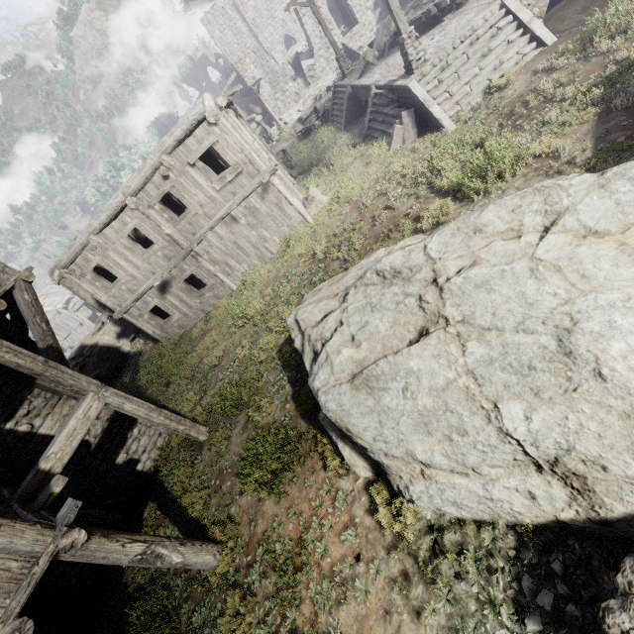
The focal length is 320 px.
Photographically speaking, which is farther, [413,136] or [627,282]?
[413,136]

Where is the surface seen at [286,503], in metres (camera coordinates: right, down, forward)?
(-0.59, 3.63, 6.16)

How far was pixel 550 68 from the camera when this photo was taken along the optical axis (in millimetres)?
9258

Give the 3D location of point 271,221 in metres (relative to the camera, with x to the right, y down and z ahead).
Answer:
(-1.89, -4.00, 13.27)

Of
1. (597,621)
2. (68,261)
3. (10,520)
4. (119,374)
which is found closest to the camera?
(597,621)

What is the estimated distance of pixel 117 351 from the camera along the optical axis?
777 inches

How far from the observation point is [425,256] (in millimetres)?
4656

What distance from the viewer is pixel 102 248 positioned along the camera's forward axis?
12844mm

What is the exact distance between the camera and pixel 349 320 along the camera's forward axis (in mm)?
5328

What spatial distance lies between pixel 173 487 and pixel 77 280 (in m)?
10.1

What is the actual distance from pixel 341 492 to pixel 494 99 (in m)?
12.3

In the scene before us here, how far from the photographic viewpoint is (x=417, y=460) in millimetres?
4391

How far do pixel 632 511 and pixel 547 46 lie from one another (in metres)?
13.3

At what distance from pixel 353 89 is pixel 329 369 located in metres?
18.4

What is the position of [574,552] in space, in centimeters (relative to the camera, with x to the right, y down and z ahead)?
(284, 260, 350)

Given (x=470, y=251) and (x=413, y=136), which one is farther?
(x=413, y=136)

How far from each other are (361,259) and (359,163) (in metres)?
6.95

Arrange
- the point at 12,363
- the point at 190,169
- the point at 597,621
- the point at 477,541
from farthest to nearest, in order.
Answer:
the point at 190,169 → the point at 12,363 → the point at 477,541 → the point at 597,621

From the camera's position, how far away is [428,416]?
4191 millimetres

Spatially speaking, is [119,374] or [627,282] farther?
[119,374]

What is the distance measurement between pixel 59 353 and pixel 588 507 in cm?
1164

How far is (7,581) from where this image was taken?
420cm

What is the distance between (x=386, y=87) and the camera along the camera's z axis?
13148 millimetres
